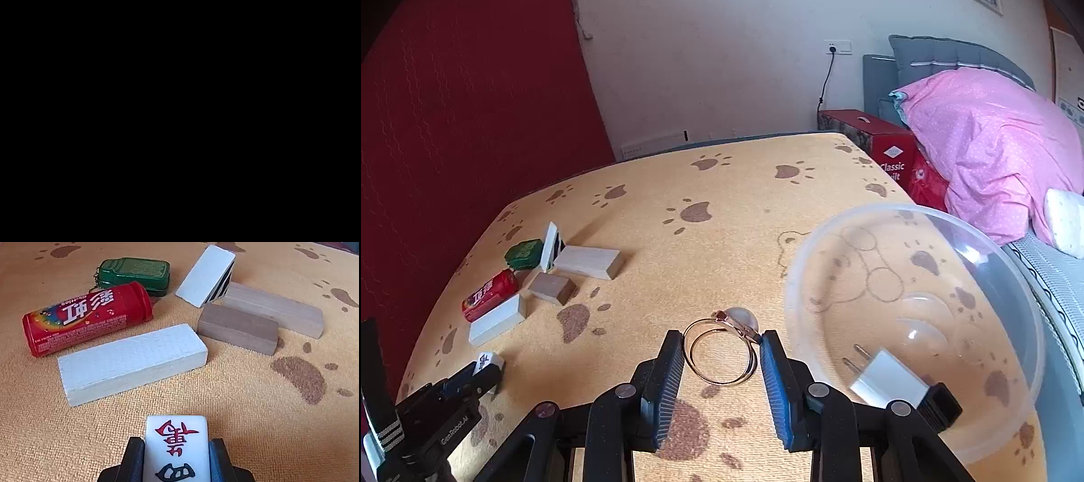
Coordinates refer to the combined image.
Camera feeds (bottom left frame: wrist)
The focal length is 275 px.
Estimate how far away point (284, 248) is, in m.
0.367
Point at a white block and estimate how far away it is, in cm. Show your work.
Location: (131, 363)
Opposite edges: (62, 383), (201, 341)
Span in the image = √((201 − 62)² + (383 − 341)²) = 145 px
Physical span ≈ 8.9 cm
Depth = focal length × physical span ÷ span in the image = 275 × 8.9 ÷ 145 = 16.9 cm
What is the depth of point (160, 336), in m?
0.174
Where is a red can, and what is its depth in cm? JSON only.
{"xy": [87, 319], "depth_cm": 17.2}
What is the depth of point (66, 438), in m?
0.136
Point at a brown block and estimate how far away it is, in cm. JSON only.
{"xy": [238, 329], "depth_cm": 18.9}
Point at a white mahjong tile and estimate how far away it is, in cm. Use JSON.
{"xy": [175, 458], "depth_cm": 11.3}
